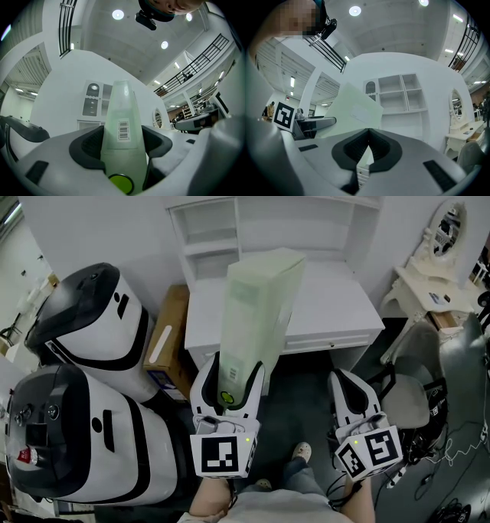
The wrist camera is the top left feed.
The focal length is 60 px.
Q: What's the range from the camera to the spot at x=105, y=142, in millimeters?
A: 83 millimeters
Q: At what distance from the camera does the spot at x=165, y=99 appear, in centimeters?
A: 371.6 centimeters
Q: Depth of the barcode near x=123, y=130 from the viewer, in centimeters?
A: 9.0 centimeters
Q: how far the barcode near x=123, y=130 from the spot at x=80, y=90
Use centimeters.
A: 115.7 centimeters
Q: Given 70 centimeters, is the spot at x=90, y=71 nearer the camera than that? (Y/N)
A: N
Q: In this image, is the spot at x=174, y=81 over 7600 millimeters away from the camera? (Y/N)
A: N
